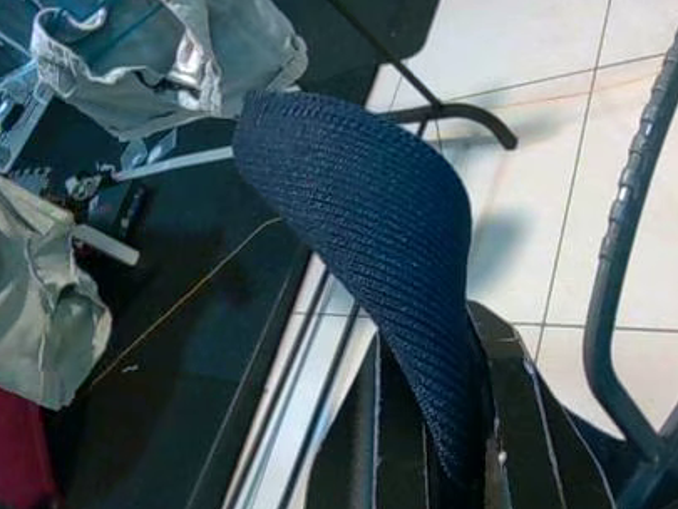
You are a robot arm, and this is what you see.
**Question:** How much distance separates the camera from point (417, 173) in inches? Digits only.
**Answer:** 3.0

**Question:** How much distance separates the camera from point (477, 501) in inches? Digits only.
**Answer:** 2.8

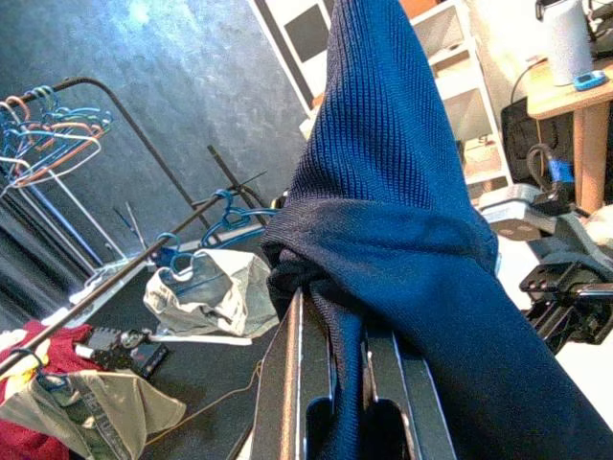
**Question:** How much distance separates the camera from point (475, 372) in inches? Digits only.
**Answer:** 3.1

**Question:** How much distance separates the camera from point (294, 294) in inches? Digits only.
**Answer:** 3.3

